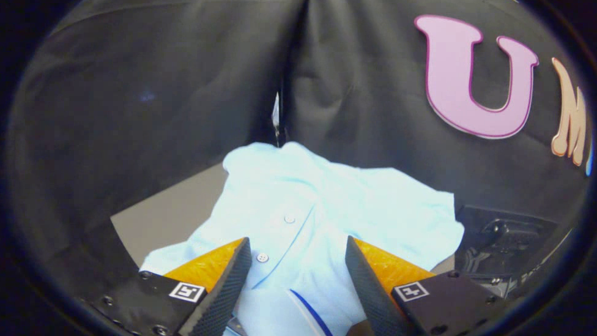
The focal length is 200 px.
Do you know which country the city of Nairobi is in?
Nairobi is in Kenya.
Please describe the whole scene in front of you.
A light blue garment with buttons is spread out in front of my gripper, which has orange pads and black-and-white square markers. Behind it hangs dark, wrinkled fabric with a large pink letter U and other colourful shapes towards the right. A dark object sits to the right of the garment.
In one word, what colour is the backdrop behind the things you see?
Black
Report the depth value at the point at x=164, y=219.
about 213 mm
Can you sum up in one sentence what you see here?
I see a light blue buttoned garment lying in front of a black fabric backdrop, with my two gripper fingers reaching in from the bottom.
Give the depth of point x=413, y=104 relative to the camera.
about 378 mm
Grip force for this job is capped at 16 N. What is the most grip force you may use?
16 N at most.
If you measured from the camera, would the black cloth wall at x=164, y=88 or point x=445, y=150 be closer?
the black cloth wall at x=164, y=88
